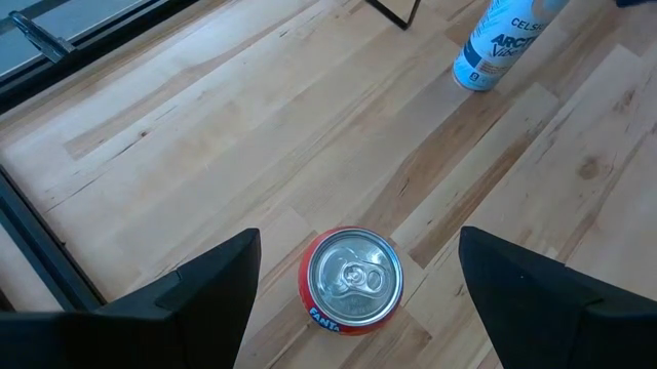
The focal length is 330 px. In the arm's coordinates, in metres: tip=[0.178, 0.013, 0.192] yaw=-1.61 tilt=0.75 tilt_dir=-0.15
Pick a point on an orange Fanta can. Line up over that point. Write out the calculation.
Orange Fanta can: pixel (349, 279)
Going straight down, the gripper lands at: (333, 278)
Offset right in the image ≈ 0.009 m
Offset up in the image ≈ -0.001 m
Image right, in the arm's axes = (cos(yaw), sin(yaw)) = (cos(-1.61), sin(-1.61)) = (-0.039, -0.999)
Image up, in the arm's axes = (-sin(yaw), cos(yaw)) = (0.999, -0.039)
Move = offset right × image right + offset up × image up = 0.009 × (-0.039, -0.999) + (-0.001) × (0.999, -0.039) = (-0.001, -0.009) m
Goal = tip + move = (0.178, 0.013) + (-0.001, -0.009) = (0.177, 0.004) m
Length of the move = √((-0.001)² + (-0.009)²) = 0.009 m
Lined up before moving (within 0.02 m)? 0.009 < 0.02, so yes
